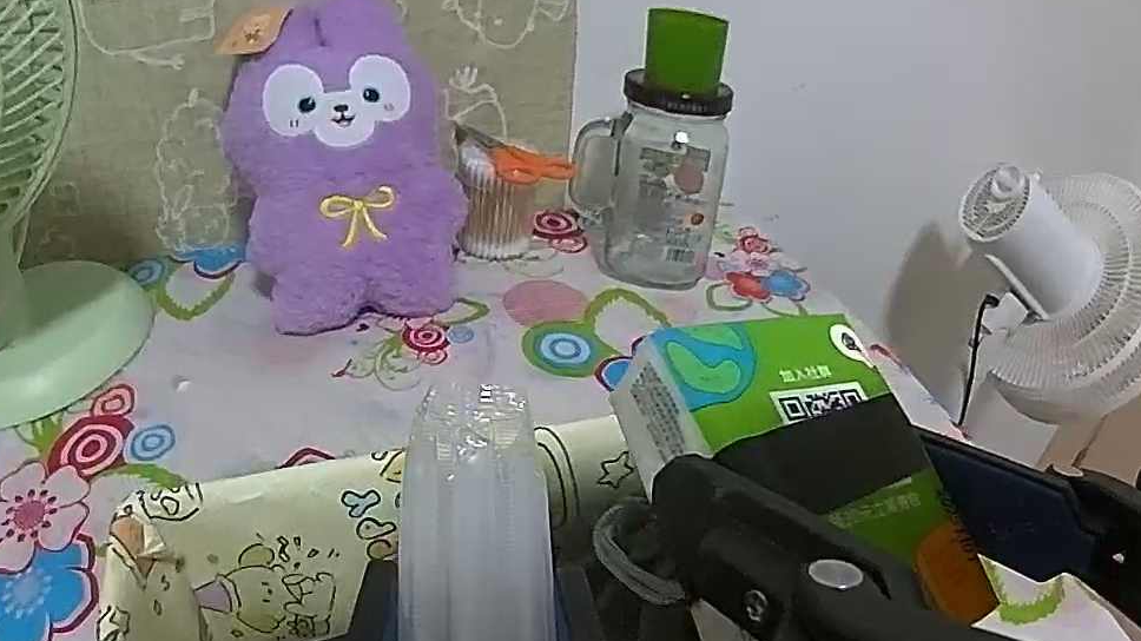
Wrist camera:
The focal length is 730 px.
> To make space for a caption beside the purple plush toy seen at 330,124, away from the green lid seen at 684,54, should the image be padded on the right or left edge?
Left
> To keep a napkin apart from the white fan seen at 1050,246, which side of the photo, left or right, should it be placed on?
Left
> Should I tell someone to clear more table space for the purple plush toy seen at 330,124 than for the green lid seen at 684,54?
Yes
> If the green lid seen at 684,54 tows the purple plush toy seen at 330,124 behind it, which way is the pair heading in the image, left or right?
Right
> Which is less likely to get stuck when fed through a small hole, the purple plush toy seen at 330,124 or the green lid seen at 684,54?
The green lid
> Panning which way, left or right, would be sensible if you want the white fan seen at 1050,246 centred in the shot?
Right
